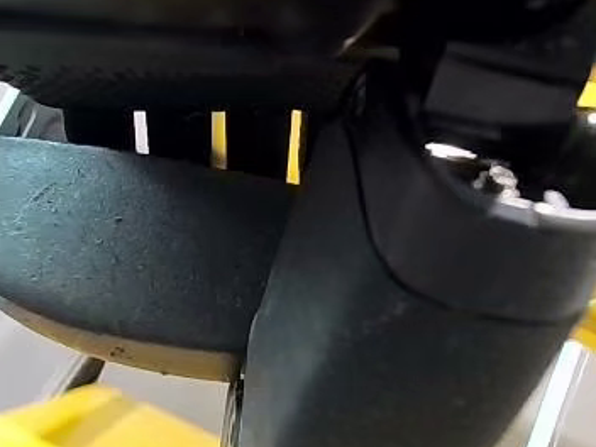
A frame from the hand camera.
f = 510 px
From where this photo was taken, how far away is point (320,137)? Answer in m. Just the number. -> 0.068
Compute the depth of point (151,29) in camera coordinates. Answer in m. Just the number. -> 0.052
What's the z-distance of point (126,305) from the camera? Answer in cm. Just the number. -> 8.3
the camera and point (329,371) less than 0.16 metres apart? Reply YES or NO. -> YES
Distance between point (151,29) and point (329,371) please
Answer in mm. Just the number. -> 48
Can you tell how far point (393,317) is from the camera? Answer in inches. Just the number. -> 2.5
